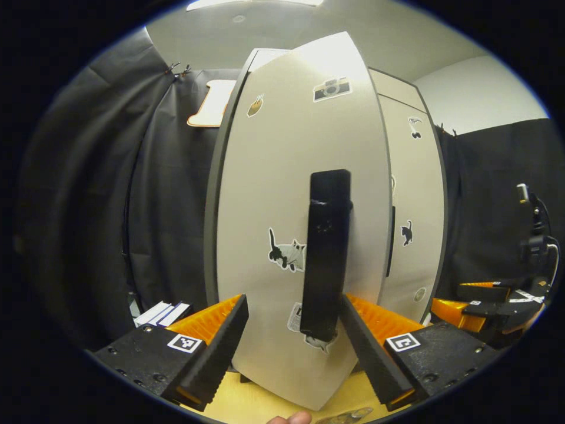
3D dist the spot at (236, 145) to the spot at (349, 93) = 0.18 m
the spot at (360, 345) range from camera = 0.07 m
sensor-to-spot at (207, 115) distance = 0.57 m
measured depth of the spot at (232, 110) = 0.29 m
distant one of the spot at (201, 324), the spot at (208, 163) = The spot at (208, 163)
